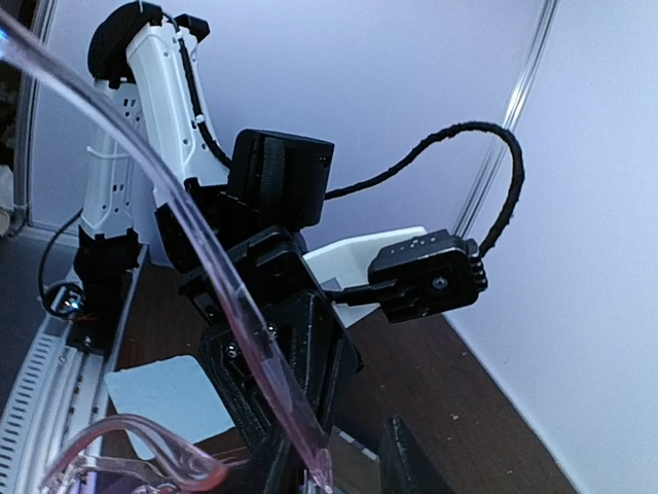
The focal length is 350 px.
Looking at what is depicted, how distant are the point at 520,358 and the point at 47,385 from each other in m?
0.82

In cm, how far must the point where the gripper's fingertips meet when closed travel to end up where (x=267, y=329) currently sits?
6.6

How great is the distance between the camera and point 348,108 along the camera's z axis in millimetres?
649

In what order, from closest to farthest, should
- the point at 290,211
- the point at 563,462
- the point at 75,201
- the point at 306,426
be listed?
the point at 306,426 → the point at 290,211 → the point at 563,462 → the point at 75,201

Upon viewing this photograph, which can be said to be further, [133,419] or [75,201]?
[75,201]

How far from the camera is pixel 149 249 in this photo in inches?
25.50

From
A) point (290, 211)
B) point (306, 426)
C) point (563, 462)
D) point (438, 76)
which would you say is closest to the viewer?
point (306, 426)

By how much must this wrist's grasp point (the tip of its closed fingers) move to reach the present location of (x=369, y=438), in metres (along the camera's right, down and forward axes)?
(0.048, 0.216, 0.342)

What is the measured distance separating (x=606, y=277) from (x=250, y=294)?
0.64 m

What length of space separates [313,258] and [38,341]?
445 millimetres

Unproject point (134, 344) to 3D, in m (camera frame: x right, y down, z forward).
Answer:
(-0.289, 0.144, 0.434)

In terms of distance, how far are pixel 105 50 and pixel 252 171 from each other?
24.6 cm

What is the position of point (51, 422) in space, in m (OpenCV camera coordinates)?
(-0.319, 0.201, 0.267)

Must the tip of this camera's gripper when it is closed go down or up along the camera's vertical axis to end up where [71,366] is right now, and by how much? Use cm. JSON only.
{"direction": "down", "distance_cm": 10.4}

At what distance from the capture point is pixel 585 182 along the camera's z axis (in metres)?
0.57

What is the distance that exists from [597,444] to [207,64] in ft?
3.19

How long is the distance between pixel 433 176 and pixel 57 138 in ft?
2.67

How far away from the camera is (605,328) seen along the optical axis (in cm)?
48.5

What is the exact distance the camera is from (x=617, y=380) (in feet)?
1.43

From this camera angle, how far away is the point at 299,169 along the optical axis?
21.8 cm

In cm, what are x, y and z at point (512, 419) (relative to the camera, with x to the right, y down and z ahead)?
(34.1, 33.3, 54.9)

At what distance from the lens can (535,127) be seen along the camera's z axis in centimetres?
70.2

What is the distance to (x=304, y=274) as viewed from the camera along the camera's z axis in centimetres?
15.6

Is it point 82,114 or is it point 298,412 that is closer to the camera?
point 298,412

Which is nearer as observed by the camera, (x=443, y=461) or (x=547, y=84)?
(x=443, y=461)

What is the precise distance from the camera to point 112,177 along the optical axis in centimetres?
35.6

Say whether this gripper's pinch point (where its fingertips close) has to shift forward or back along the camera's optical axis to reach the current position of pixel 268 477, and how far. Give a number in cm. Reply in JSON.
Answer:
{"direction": "back", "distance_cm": 2.9}
